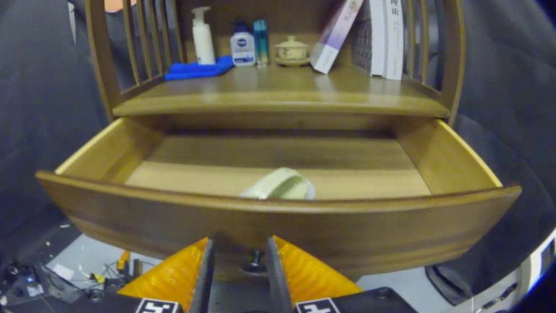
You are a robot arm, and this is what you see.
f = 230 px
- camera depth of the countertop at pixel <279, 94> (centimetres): 32.5
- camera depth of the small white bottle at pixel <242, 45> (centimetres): 51.9
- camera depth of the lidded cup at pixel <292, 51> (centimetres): 48.9
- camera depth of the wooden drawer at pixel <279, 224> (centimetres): 13.6
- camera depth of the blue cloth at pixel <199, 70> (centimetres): 46.3
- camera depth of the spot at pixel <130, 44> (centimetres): 32.3
